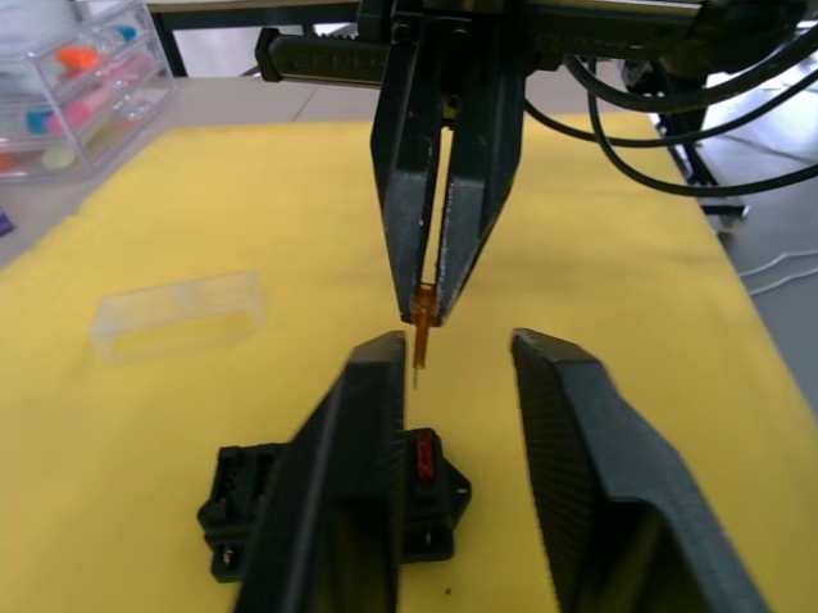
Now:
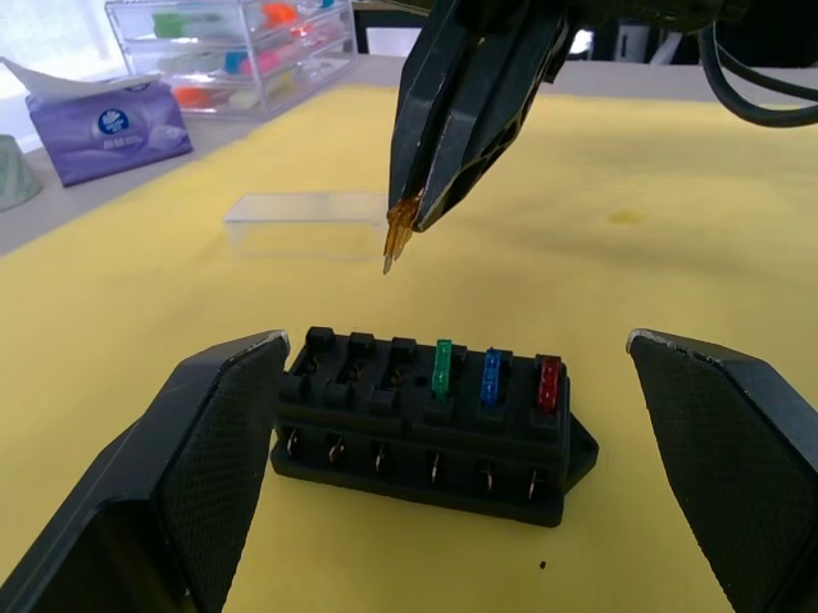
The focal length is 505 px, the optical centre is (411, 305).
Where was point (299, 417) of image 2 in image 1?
[229, 534]
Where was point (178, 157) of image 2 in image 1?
[2, 238]
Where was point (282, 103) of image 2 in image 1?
[105, 154]
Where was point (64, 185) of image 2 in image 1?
out of view
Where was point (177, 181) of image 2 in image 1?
[13, 280]
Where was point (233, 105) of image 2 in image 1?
[48, 166]
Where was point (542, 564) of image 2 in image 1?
[448, 591]
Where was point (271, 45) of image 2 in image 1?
[77, 95]
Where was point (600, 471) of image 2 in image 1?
[476, 502]
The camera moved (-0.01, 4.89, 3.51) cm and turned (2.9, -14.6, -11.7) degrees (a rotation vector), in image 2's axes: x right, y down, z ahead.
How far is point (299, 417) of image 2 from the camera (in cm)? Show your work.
Same point in image 1: (229, 534)
Lens distortion: small
With the camera's turn undone = (229, 534) rotated by (-2.9, 14.6, 11.7) degrees = (319, 521)
Disparity in y = 521 - 417 = 104 px
Pixels from centre = 521 - 305 = 216 px
Depth = (focal length * move down - pixels from centre * move ahead) / disparity = (505 * 4.89 - 216 * 3.51) / 104 = (2469.45 - 758.16) / 104 = 1711.29 / 104 = 16.5 cm
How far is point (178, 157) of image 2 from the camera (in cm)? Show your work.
Same point in image 1: (2, 238)
Lens distortion: too large to triangulate
Depth ≈ 48.2 cm
